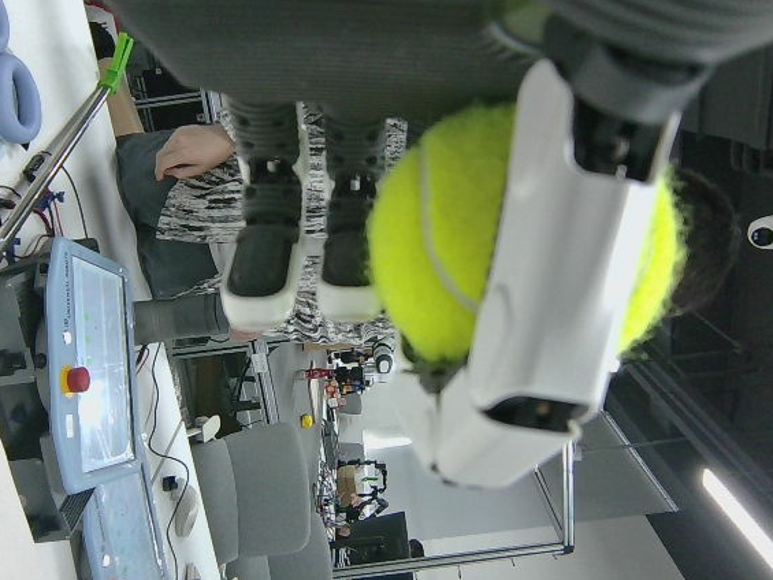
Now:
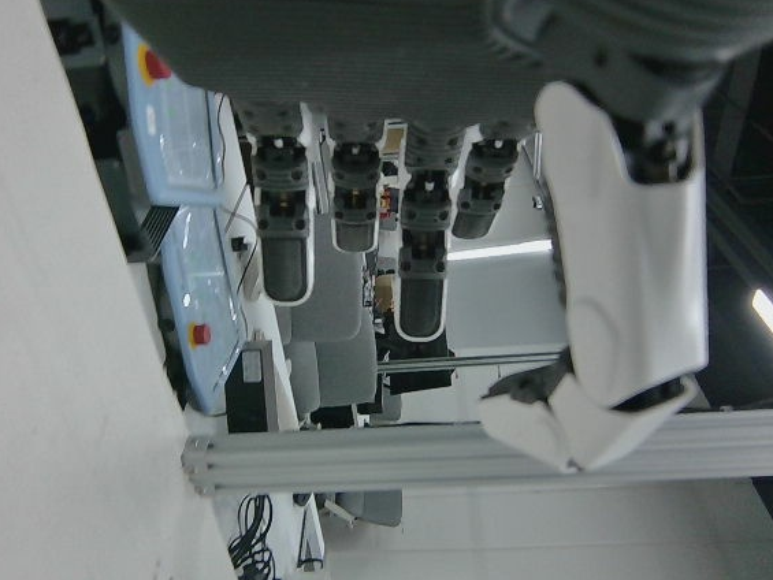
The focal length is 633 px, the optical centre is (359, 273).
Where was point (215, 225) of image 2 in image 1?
[141, 477]
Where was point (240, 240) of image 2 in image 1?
[171, 479]
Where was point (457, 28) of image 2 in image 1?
on the gripper
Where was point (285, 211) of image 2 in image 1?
moved
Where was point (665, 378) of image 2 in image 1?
on the gripper
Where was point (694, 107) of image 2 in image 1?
on the gripper
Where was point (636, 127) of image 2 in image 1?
on the gripper
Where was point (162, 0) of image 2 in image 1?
on the gripper
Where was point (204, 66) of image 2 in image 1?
on the gripper
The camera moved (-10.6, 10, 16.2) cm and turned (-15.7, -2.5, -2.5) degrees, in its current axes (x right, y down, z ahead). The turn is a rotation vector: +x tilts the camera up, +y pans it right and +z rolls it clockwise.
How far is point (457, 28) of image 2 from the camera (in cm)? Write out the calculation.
In image 1: it moves with the camera, so can't triangulate
Depth by eye ≈ 8.0 cm
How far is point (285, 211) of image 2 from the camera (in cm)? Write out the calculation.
In image 1: it moved, so can't triangulate
Depth by eye ≈ 19.7 cm
